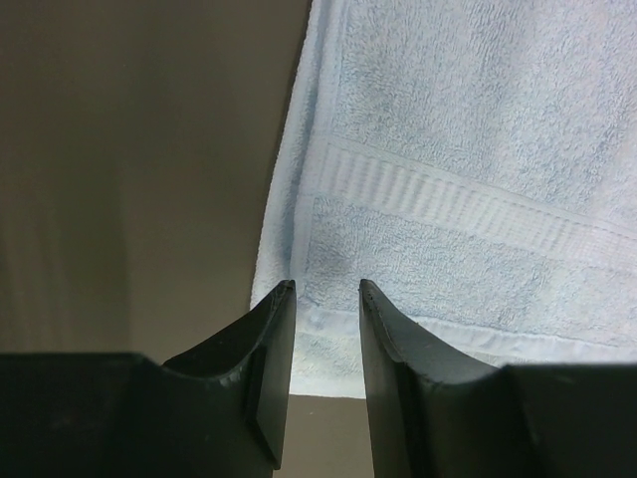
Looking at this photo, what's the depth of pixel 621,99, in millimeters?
From the viewpoint of this photo, pixel 621,99 is 169 mm away.

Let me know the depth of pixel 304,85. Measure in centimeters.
Seen from the camera, pixel 304,85 lies at a depth of 13.9 cm.

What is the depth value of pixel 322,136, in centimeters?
The range from the camera to pixel 322,136 is 14.8 cm.

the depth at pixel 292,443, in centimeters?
From where the picture was taken, pixel 292,443 is about 21.9 cm away.

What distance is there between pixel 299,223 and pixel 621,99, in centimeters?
The real-world distance between pixel 299,223 and pixel 621,99 is approximately 15.2 cm.

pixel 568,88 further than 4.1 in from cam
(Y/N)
Y

